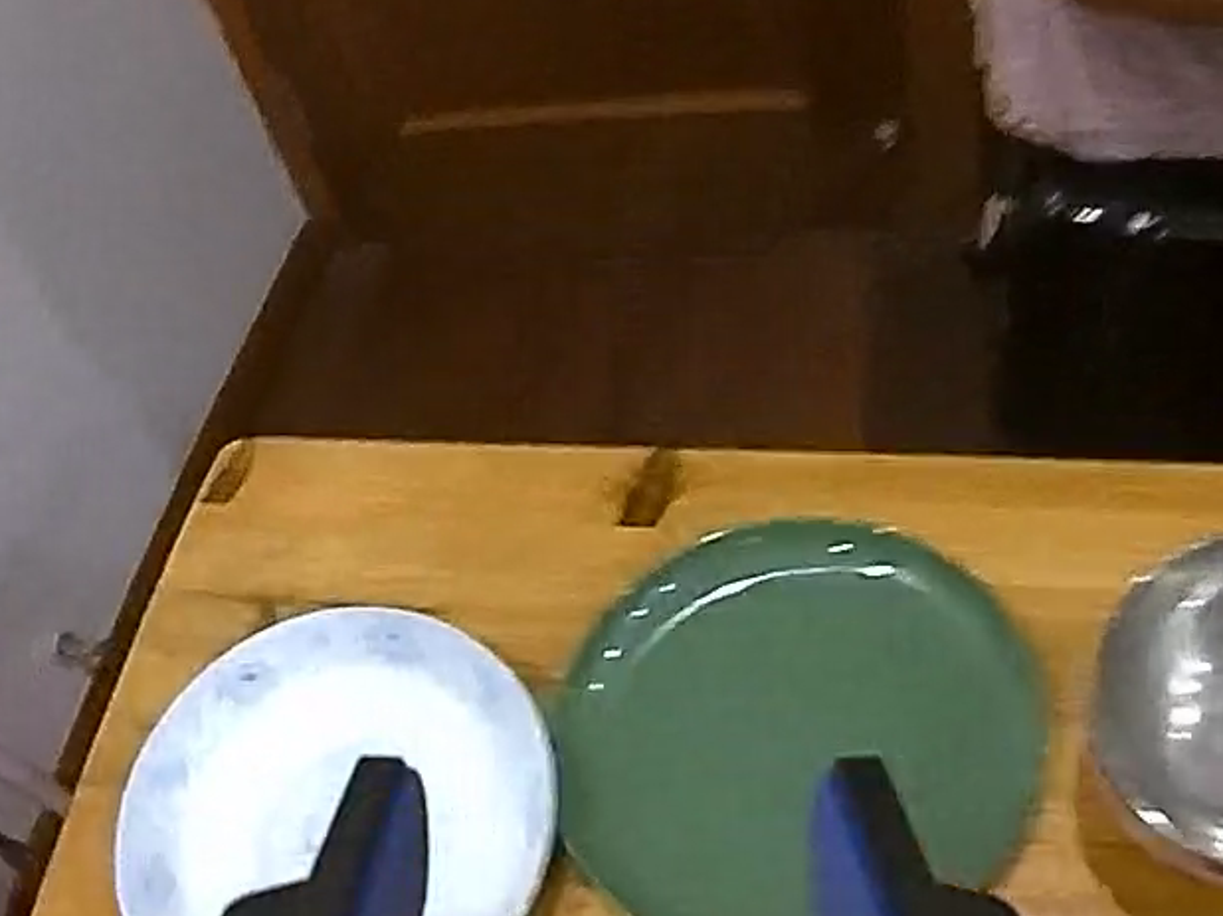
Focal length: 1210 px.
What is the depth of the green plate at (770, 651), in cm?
43.4
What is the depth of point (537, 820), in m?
0.408
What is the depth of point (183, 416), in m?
1.438
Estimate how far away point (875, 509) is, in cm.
48.9
